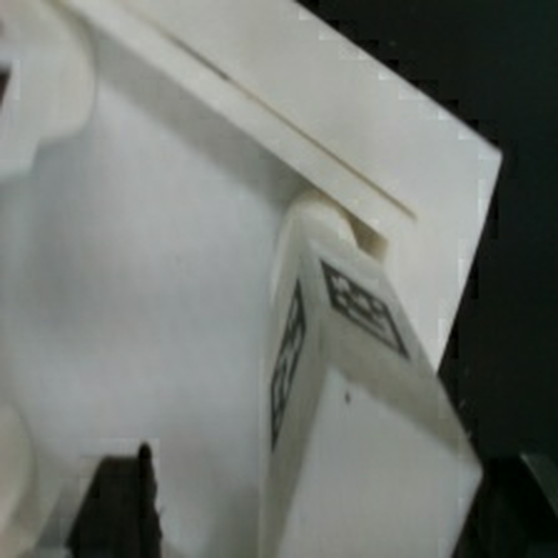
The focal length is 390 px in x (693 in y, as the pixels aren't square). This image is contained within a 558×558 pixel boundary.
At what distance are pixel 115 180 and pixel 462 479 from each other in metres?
0.149

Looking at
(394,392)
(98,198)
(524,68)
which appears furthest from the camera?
(98,198)

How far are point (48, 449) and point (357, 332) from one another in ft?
0.576

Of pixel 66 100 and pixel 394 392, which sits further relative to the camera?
pixel 66 100

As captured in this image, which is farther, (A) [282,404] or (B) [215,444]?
(B) [215,444]

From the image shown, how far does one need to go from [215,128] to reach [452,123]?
0.291 ft

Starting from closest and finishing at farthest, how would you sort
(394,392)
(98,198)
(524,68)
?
1. (394,392)
2. (524,68)
3. (98,198)

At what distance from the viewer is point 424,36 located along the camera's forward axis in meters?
0.149

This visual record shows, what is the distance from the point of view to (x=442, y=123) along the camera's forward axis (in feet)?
0.412

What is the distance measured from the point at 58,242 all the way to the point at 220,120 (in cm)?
8.0

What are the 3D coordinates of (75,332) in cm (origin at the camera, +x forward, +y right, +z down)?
(18.0, -9.4, 1.5)

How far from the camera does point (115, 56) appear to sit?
0.160 m

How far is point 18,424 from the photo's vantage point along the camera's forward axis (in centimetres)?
18.8

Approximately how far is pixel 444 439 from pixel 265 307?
4.28 inches

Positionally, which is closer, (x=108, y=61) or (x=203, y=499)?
(x=108, y=61)

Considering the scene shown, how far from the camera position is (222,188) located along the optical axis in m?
0.163

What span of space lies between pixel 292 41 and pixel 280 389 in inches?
2.80

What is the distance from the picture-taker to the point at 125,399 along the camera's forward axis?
182 mm

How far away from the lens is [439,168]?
5.03 inches

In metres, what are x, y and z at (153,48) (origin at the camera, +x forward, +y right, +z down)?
(0.136, -0.045, -0.044)

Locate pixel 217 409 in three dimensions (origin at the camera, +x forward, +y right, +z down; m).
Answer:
(0.178, -0.029, 0.034)

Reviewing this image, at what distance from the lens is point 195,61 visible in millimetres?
133

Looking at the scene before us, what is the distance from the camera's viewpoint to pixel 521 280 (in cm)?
15.9
